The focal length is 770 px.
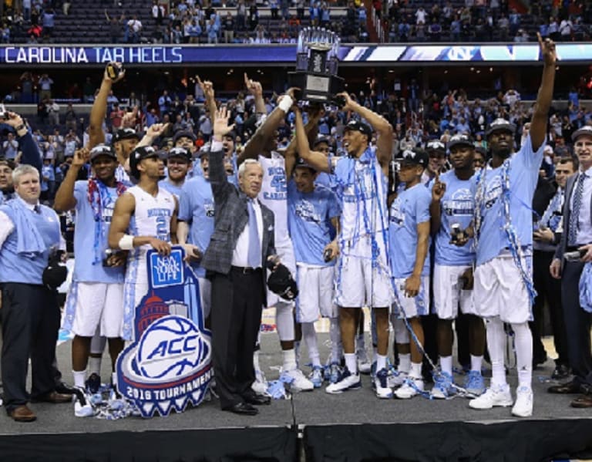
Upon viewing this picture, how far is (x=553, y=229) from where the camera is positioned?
6.83 m

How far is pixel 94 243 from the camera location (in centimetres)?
580

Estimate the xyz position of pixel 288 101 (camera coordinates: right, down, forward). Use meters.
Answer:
(-0.06, -0.99, 5.91)

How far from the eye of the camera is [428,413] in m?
5.45

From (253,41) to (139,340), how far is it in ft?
76.7

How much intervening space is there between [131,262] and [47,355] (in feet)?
3.28

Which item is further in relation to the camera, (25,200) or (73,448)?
(25,200)

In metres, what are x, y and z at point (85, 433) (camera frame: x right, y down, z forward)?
(-1.33, 1.27, 4.85)

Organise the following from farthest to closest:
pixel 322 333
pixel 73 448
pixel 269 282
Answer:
pixel 322 333 → pixel 269 282 → pixel 73 448

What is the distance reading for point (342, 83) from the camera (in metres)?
6.08

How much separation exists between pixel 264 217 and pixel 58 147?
16.4m

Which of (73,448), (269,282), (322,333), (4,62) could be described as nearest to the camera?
(73,448)

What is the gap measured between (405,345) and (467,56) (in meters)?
22.6

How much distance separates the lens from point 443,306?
5977 mm

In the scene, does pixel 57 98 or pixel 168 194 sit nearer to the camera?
pixel 168 194

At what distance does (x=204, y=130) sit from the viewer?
862 inches

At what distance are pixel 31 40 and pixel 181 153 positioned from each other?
23596 millimetres

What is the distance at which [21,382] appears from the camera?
5.49 m

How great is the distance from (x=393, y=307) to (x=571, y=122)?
19.5m

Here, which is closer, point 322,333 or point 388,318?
point 388,318

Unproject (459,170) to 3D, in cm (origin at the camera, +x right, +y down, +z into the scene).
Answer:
(127, -48, 602)

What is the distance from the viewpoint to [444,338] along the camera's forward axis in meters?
6.03

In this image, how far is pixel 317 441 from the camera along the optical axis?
190 inches
